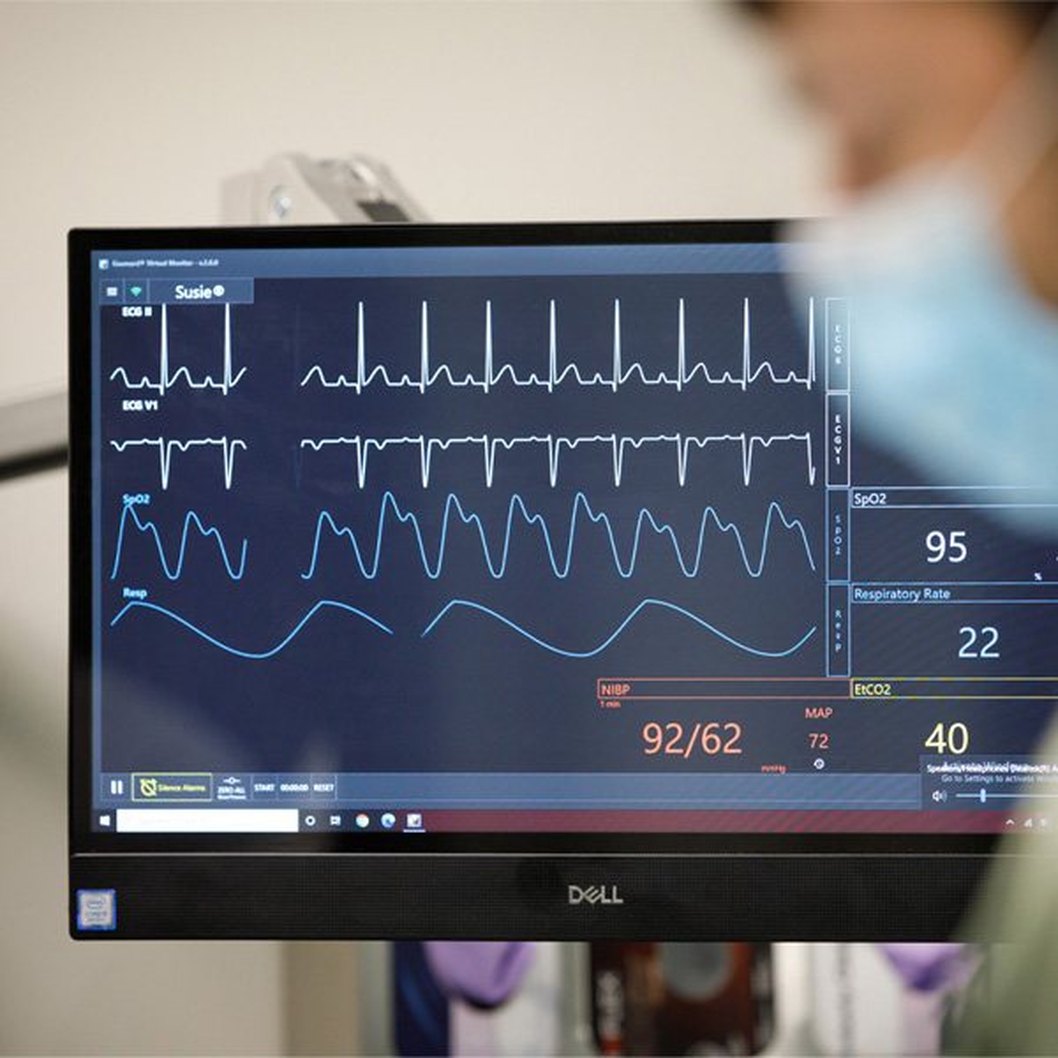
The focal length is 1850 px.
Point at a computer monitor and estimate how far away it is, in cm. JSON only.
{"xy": [521, 596], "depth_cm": 88.4}
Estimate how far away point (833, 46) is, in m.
1.134
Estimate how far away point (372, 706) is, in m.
0.880
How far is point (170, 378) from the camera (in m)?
0.885
